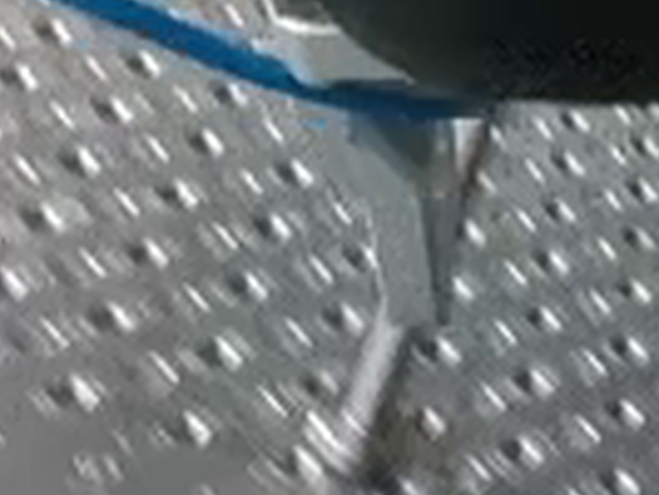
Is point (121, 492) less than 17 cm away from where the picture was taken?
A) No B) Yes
A)

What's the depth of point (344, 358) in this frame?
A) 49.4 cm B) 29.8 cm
B)

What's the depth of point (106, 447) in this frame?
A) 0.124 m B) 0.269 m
B)

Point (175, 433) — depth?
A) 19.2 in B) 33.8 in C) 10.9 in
C)

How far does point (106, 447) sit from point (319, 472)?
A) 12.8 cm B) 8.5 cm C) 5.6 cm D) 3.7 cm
D)

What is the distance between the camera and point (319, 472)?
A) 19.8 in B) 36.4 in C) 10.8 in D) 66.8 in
C)

